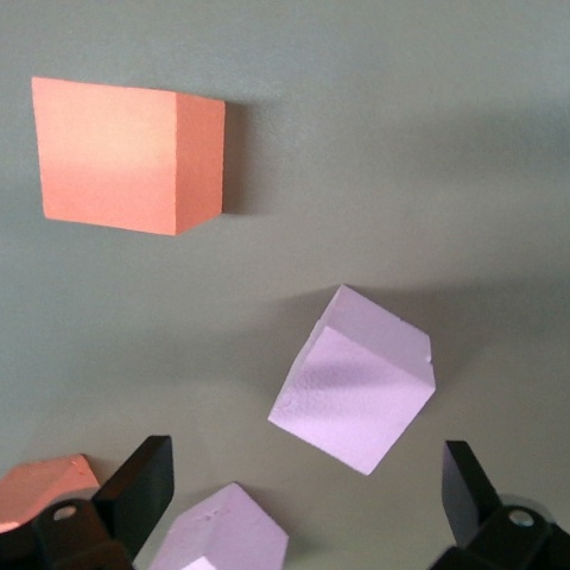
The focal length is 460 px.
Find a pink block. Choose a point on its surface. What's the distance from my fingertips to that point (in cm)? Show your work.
Where the fingertips would meet: pixel (308, 464), depth: about 16.4 cm
Pink block: pixel (359, 382), depth: about 21.5 cm
Forward = object depth - fingertip depth = 21.5 - 16.4 = 5.1 cm
Right of the fingertips: about 2.0 cm
Down from the fingertips: about -1.9 cm
Straight-line distance = sqrt(forward^2 + right^2 + down^2) = sqrt(5.1^2 + 2.0^2 + (-1.9)^2) = 5.8 cm
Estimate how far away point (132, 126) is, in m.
0.190
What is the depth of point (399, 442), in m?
0.297
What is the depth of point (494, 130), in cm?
23.2
